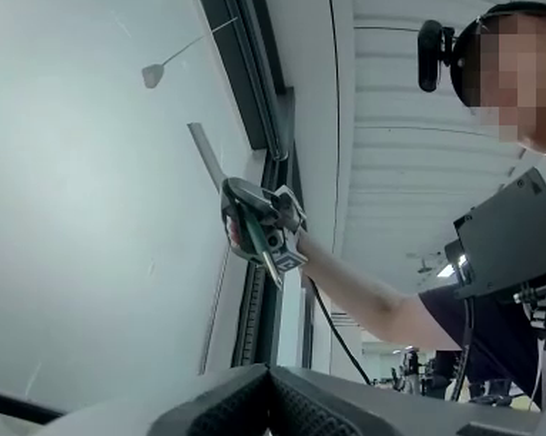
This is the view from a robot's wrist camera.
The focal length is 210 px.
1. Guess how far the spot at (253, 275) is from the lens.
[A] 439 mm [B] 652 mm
[A]
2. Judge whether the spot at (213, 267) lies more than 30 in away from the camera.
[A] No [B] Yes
[A]
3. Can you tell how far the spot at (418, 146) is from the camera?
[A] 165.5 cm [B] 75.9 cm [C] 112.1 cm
[A]
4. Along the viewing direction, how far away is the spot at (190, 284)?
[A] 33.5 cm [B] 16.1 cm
[A]
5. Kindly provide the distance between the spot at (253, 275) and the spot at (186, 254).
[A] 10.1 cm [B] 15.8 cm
[B]
